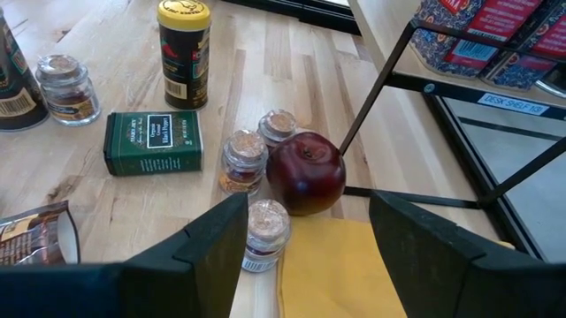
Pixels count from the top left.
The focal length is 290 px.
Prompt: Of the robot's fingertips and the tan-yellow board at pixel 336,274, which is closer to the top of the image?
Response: The robot's fingertips are nearer the top of the image than the tan-yellow board at pixel 336,274.

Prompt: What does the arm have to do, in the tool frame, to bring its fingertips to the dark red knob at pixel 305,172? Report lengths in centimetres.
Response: Move 0.8 centimetres to the right, 3.5 centimetres down and 11.1 centimetres forward.

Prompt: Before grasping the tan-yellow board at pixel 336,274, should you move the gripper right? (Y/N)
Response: Y

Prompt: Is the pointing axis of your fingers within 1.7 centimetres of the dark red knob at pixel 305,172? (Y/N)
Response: N

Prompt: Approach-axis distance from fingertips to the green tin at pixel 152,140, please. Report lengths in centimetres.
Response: Close to 14.8 centimetres.

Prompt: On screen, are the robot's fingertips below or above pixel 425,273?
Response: The robot's fingertips appear above pixel 425,273 in the 2D image.

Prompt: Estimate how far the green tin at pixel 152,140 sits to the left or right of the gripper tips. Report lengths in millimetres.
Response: Something like 127 millimetres to the left.

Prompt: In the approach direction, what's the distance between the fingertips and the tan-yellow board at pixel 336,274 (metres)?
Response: 0.095 metres ahead.

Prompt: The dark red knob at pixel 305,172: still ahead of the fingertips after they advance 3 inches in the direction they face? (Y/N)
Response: Y

